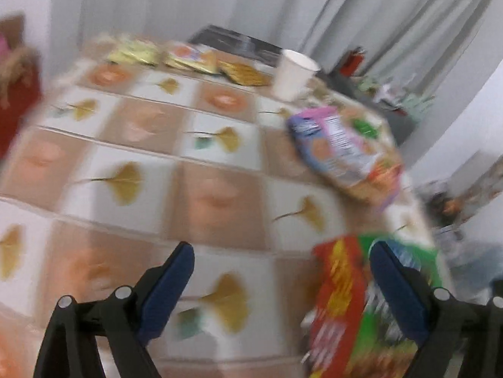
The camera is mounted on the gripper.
### Edge to edge, how wide is the white paper cup located at (294,73)? Roughly is fine.
I'd estimate 63 millimetres.

### Which lies at the greater depth: the tablecloth located at (134,139) or the white paper cup located at (294,73)?
The white paper cup is the farther one.

